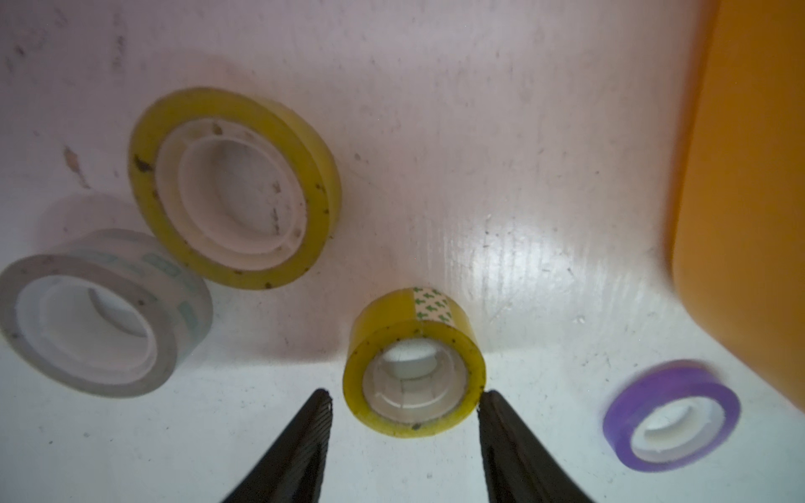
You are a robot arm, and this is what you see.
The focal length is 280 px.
Operator: Find the purple roll @ x=672, y=416 in the image. Is the yellow tape roll @ x=202, y=124 to the right or left of it?
Robot: left
Operator: depth check: moving the purple roll @ x=672, y=416 to the yellow tape roll @ x=202, y=124, does it go closer to the camera or farther from it?
Robot: closer
Operator: which way does the yellow tape roll @ x=202, y=124 move in the image to get to the purple roll @ x=672, y=416, up or down?
Robot: down
